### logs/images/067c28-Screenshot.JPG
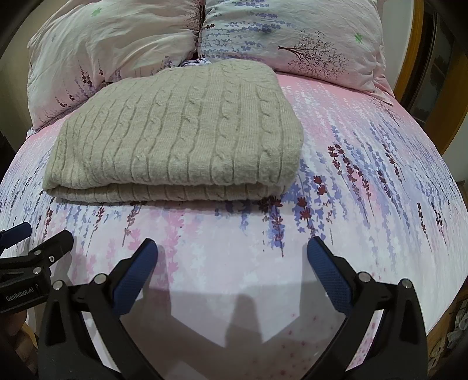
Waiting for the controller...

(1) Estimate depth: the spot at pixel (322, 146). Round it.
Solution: 17 centimetres
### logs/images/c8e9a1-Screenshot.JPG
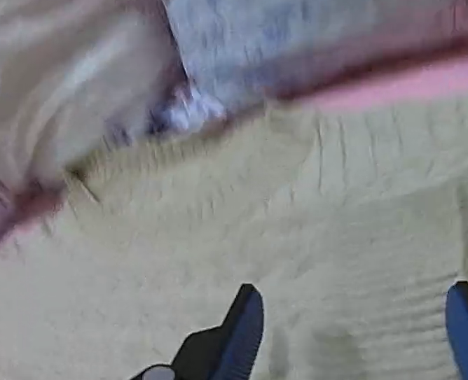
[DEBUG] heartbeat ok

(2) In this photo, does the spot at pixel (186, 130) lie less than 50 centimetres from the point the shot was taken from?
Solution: yes
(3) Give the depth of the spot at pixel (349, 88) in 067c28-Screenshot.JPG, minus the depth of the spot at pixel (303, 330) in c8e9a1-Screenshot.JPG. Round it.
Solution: 14 centimetres
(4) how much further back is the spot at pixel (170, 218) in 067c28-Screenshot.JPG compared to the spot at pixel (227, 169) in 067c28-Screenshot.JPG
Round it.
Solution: 2 centimetres
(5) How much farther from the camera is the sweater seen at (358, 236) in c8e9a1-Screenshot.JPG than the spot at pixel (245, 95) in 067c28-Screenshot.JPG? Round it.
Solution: 4 centimetres
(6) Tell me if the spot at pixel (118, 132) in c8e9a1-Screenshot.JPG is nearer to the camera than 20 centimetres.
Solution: no
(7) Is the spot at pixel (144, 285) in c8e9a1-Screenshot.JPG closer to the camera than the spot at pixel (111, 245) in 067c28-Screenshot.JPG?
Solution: no
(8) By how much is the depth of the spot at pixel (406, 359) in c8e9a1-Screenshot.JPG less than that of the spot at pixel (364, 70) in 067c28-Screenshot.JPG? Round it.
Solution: 12 centimetres
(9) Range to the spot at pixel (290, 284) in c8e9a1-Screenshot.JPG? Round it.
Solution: 17 centimetres
